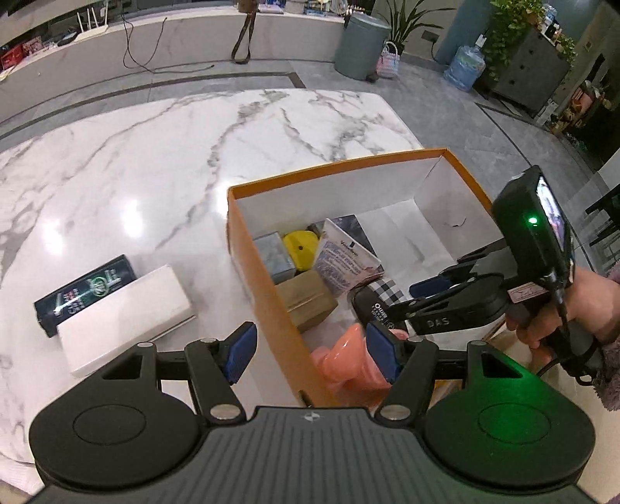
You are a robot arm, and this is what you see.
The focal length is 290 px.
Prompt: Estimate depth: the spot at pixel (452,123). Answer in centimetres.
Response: It's 143.9 centimetres away.

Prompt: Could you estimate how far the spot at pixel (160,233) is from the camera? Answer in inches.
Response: About 12.2 inches.

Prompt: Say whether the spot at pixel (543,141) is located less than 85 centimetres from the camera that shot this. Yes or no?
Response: No.

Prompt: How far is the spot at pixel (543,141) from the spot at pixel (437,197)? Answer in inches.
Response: Around 111.4 inches.

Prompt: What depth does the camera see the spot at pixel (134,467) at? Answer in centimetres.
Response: Roughly 3.5 centimetres from the viewpoint.

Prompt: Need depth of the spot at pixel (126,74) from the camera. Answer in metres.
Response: Looks like 1.087 metres.

